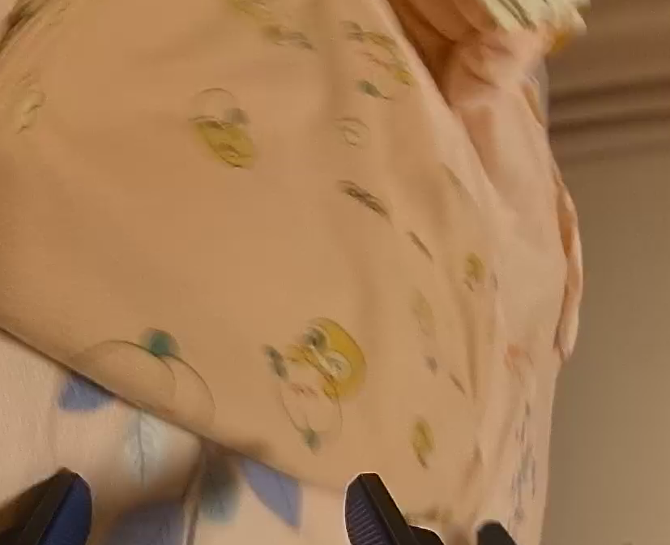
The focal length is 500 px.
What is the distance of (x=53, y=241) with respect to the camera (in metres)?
0.095

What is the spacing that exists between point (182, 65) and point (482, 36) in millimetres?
304

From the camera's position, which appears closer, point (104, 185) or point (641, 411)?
point (104, 185)

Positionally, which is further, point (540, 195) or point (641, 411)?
point (641, 411)

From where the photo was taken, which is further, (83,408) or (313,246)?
(313,246)

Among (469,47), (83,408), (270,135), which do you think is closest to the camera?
(83,408)

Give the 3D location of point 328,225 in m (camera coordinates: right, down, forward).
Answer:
(-0.002, -0.018, 0.192)

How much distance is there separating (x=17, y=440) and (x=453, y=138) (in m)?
0.407

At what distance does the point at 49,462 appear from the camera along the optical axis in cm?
8.5

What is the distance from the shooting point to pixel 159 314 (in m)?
0.116

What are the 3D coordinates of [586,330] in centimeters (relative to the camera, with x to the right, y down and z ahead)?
(71.9, 13.1, 128.5)

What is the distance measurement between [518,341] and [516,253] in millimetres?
110

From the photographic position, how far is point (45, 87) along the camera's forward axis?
3.91 inches

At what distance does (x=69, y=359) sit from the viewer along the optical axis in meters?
0.094

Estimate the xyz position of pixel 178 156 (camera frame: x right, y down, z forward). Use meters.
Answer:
(-0.042, -0.033, 0.133)

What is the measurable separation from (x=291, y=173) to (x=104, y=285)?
0.091m

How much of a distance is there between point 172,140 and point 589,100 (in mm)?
1574

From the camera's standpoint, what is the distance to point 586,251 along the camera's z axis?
1.407 m

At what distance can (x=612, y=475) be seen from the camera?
1049 mm

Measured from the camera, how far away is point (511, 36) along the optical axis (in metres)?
0.351

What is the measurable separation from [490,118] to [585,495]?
3.294 ft

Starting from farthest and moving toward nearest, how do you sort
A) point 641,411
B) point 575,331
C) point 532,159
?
1. point 641,411
2. point 575,331
3. point 532,159

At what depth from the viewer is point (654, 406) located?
108.5cm
